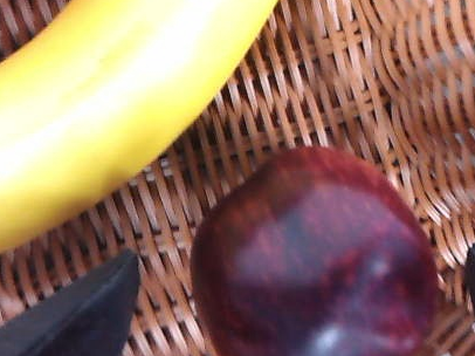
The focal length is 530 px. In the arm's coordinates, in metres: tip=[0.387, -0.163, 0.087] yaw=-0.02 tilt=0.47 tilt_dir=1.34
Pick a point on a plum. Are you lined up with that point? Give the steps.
Plum: pixel (312, 280)
Where the gripper would land: (309, 262)
Gap right in the image ≈ 0.000 m
Gap up in the image ≈ -0.002 m
Image right, in the arm's axes = (cos(yaw), sin(yaw)) = (cos(-0.02), sin(-0.02)) = (1.000, -0.020)
Image up, in the arm's axes = (-sin(yaw), cos(yaw)) = (0.020, 1.000)
Move = gap right × image right + gap up × image up = 0.000 × (1.000, -0.020) + (-0.002) × (0.020, 1.000) = (0.000, -0.002) m
New position = tip + move = (0.387, -0.163) + (0.000, -0.002) = (0.387, -0.165) m
Length of the move = √(0.000² + (-0.002)²) = 0.002 m
Lined up (within 0.02 m)? 0.002 < 0.02, so yes
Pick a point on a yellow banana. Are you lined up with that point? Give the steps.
Yellow banana: pixel (122, 74)
Where the gripper would land: (309, 262)
Gap right in the image ≈ -0.043 m
Gap up in the image ≈ 0.044 m
Image right, in the arm's axes = (cos(yaw), sin(yaw)) = (cos(-0.02), sin(-0.02)) = (1.000, -0.020)
Image up, in the arm's axes = (-sin(yaw), cos(yaw)) = (0.020, 1.000)
Move = gap right × image right + gap up × image up = -0.043 × (1.000, -0.020) + 0.044 × (0.020, 1.000) = (-0.042, 0.045) m
New position = tip + move = (0.387, -0.163) + (-0.042, 0.045) = (0.345, -0.118) m
Length of the move = √((-0.042)² + 0.045²) = 0.062 m
Lined up (within 0.02 m)? 0.062 ≥ 0.02, so no
